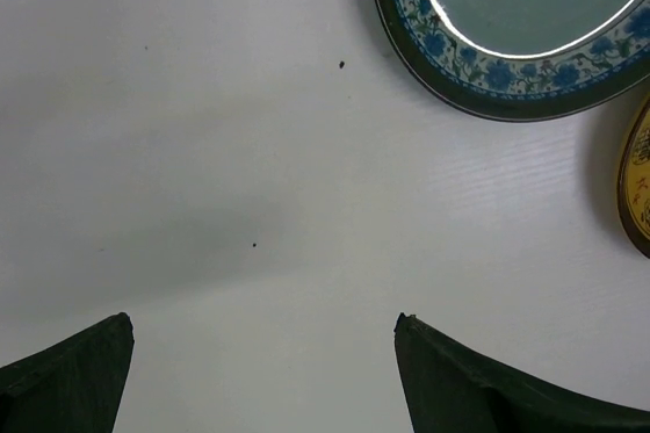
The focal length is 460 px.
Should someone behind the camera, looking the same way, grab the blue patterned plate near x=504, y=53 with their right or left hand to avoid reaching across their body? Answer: right
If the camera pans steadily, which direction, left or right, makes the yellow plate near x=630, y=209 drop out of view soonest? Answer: left
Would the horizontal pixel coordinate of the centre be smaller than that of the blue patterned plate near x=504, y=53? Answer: yes
